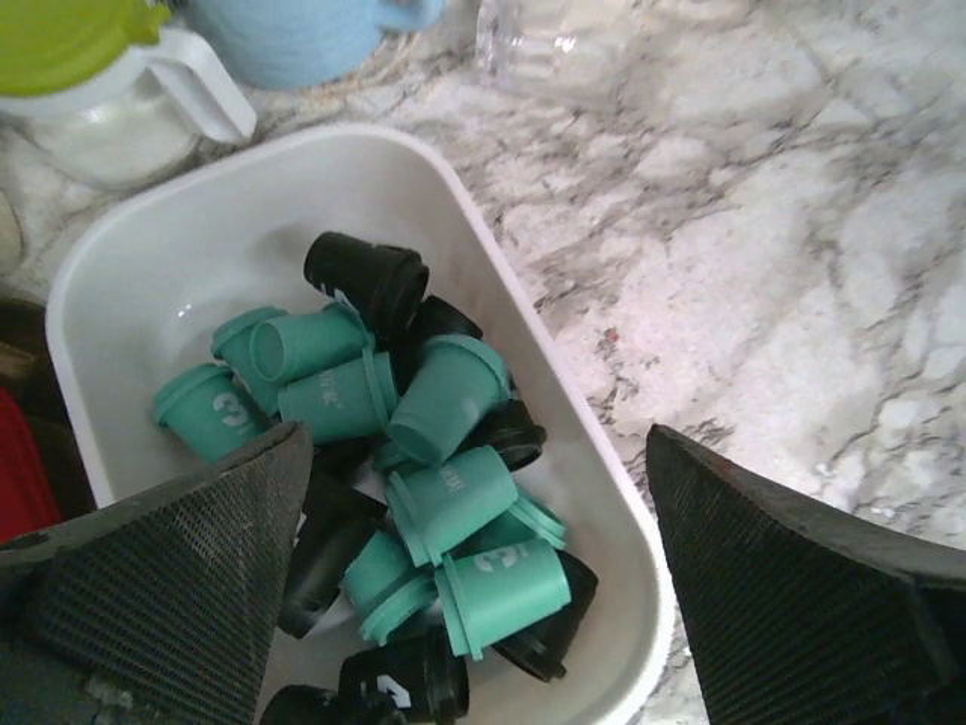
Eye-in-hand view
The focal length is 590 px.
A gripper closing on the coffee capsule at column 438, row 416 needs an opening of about 2.8 centimeters.
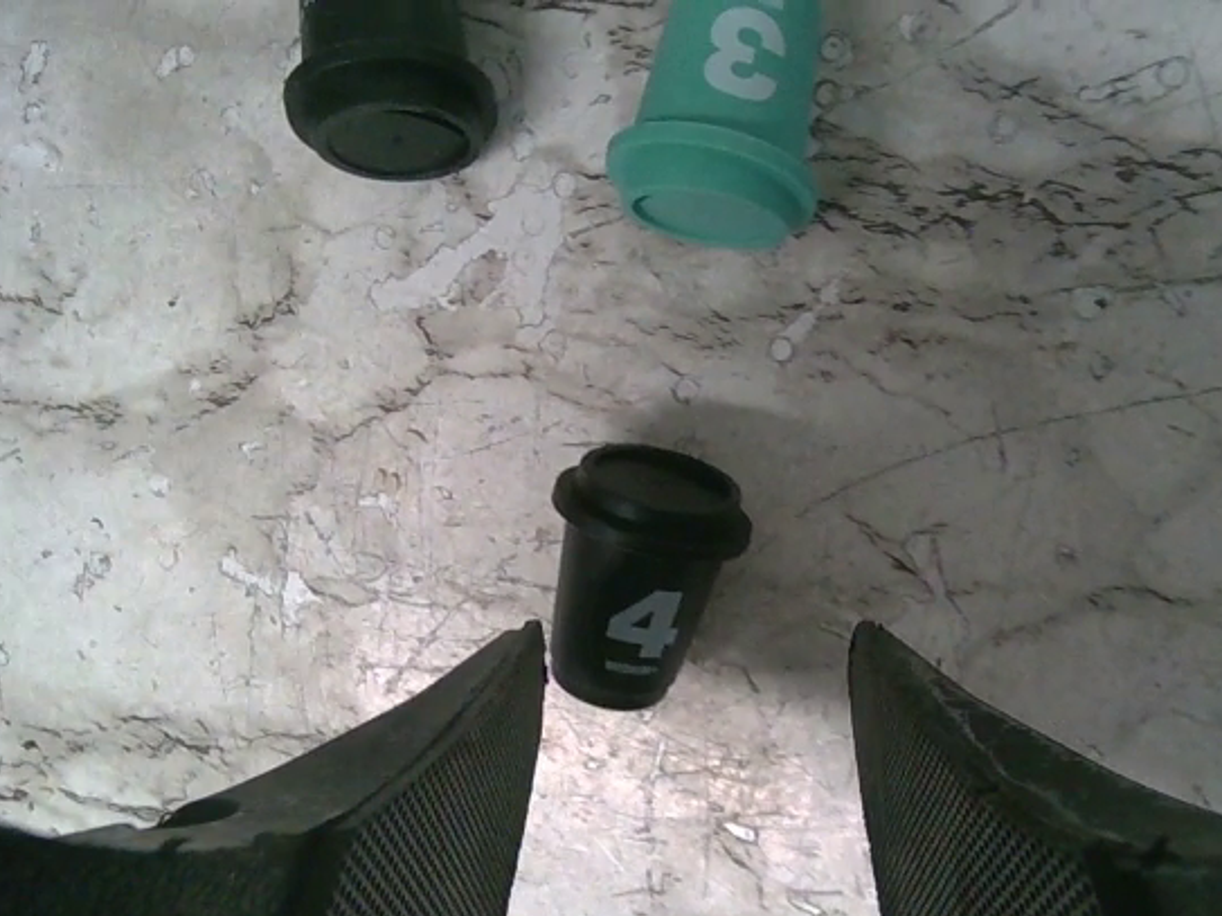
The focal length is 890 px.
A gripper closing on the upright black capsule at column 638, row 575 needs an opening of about 2.8 centimeters.
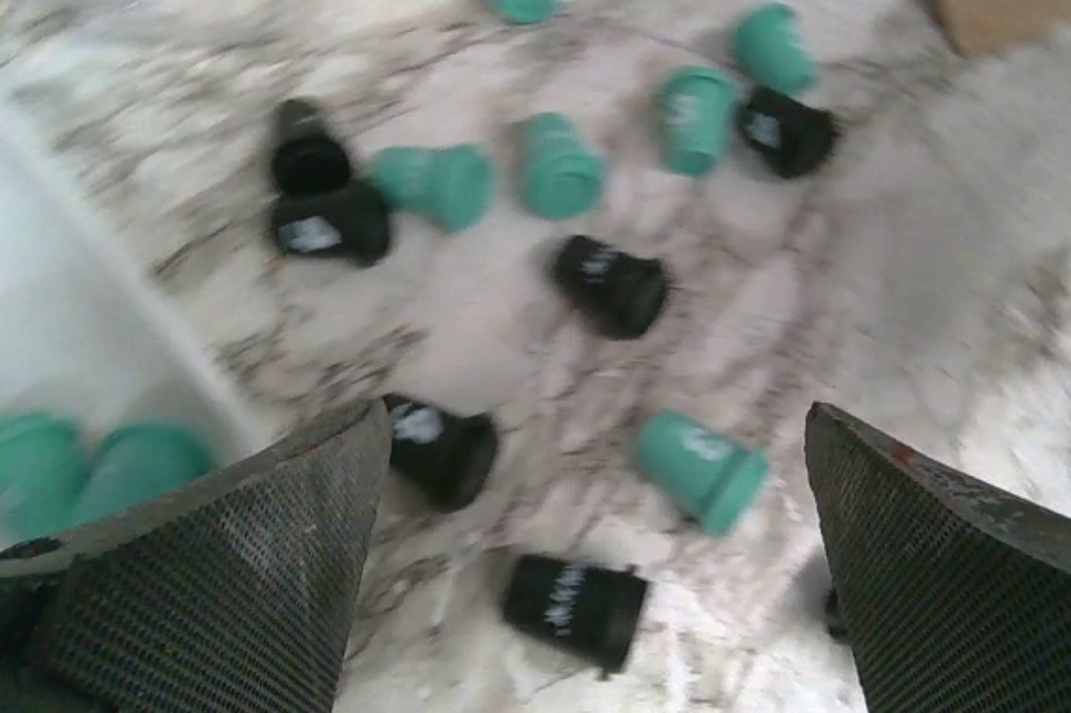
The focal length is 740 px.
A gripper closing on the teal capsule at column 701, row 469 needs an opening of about 3.0 centimeters.
